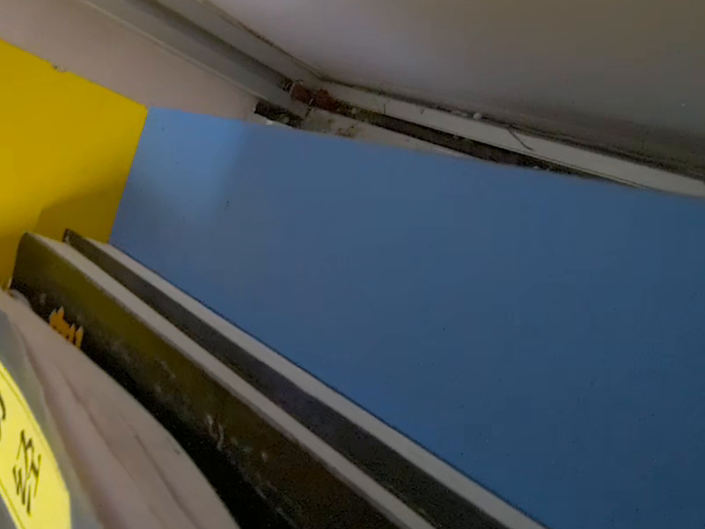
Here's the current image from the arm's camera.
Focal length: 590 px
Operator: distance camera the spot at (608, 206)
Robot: 123 millimetres
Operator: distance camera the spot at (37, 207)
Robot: 199 millimetres
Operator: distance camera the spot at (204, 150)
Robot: 198 millimetres
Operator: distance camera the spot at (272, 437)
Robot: 110 millimetres
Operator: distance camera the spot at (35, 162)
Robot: 195 millimetres
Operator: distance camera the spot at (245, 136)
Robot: 187 millimetres
